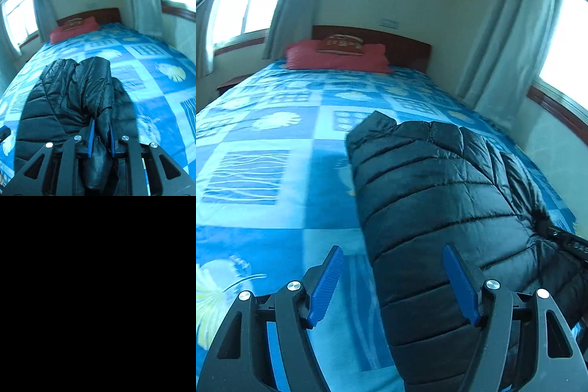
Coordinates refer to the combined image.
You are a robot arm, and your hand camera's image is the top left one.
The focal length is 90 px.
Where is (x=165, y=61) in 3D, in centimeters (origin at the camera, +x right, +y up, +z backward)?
(31.8, 17.7, -33.0)

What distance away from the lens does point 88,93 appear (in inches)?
5.11

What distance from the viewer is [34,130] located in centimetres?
12.3

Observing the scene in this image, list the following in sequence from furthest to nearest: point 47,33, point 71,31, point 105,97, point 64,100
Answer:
point 47,33, point 71,31, point 64,100, point 105,97

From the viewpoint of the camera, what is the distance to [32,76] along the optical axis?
510 millimetres

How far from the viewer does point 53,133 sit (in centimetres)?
11.9

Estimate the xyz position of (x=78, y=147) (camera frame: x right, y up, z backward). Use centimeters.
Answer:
(-1.6, -3.9, -6.6)

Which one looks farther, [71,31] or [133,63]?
[71,31]

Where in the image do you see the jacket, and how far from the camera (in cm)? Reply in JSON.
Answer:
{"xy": [77, 84], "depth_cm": 14.5}

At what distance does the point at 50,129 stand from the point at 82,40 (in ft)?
3.015

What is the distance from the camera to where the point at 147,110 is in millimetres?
216

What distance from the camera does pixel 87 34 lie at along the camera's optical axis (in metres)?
0.947

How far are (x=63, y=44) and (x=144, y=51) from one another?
85.5cm

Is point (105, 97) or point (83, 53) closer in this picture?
point (105, 97)

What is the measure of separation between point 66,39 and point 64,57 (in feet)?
2.319

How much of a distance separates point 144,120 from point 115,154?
0.176 m

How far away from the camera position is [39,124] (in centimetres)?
12.8

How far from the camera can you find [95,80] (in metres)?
0.138
